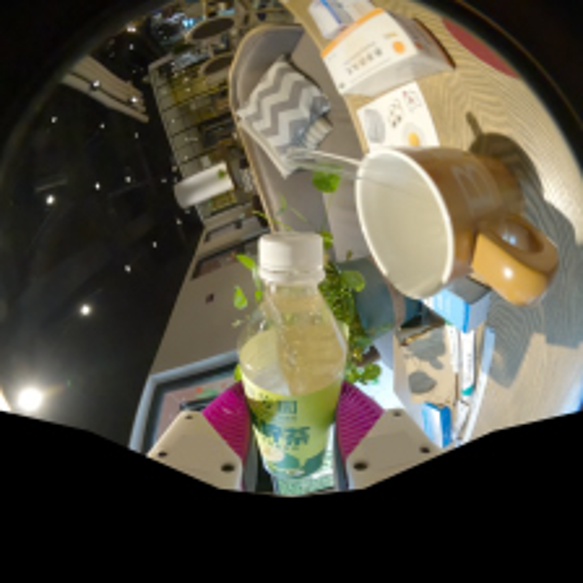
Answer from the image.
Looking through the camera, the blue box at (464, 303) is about 6.7 inches away.
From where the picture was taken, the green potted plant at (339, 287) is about 11.3 inches away.
